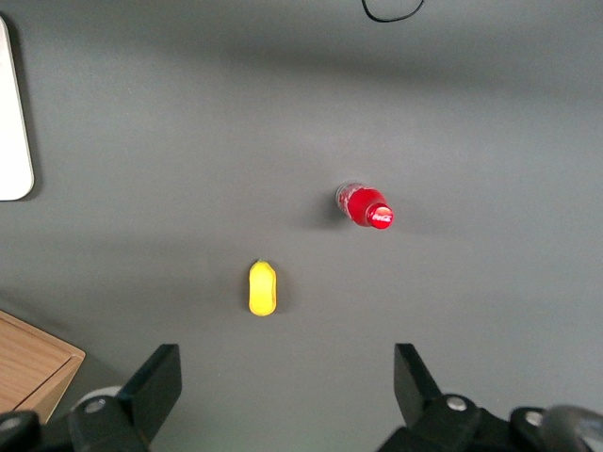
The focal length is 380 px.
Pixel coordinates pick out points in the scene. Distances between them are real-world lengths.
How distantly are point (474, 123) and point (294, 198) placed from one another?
0.309 m

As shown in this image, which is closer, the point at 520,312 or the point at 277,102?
the point at 277,102

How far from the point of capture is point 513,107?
0.596 m

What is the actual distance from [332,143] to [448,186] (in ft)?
0.672

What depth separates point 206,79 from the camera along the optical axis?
555 mm

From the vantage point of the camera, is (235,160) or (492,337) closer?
(235,160)

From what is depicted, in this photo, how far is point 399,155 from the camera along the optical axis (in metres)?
0.597

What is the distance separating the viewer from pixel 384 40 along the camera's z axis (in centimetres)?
56.2

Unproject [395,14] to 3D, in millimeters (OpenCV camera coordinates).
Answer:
(130, -309, 555)

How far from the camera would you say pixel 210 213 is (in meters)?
0.594

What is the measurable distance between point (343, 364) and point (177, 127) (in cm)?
48.5

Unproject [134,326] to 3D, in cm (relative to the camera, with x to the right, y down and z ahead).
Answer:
(-28.8, 17.2, 62.6)

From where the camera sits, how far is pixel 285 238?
0.610m

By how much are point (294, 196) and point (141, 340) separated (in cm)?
35.7

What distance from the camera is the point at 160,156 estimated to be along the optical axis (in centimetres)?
57.2

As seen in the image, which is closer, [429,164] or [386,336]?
[429,164]

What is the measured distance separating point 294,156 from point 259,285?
0.683ft

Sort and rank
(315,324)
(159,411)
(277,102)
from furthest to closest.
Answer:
(315,324), (277,102), (159,411)

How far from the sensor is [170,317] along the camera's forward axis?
0.627 meters

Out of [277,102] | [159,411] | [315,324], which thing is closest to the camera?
[159,411]

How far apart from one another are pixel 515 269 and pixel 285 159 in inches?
17.31

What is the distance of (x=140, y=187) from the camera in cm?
57.9

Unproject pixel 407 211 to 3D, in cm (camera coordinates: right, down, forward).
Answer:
(16.5, -2.0, 61.5)
